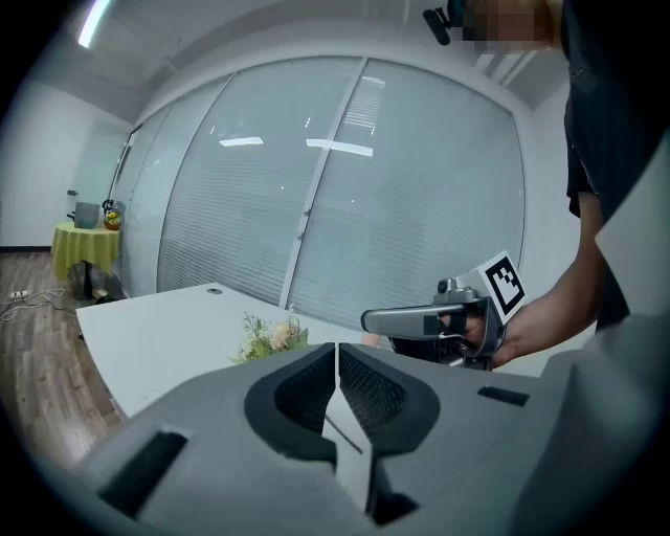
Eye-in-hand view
How far is point (233, 280) from where the picture was taken in cm?
69.4 centimeters.
So how far away from us is point (337, 165) in this picture in cm?
60.7 centimeters.
Order point (472, 317) and point (285, 205) by distance to the camera: which is closest?
Point (472, 317).
What distance separates point (372, 254) from the camera in cm?
61.6 centimeters.
Estimate the distance from the camera to point (434, 248). (Unit: cm)
58.8 centimeters.
what is distance of point (430, 152) to the camera
(Unit: cm)
55.8 centimeters.
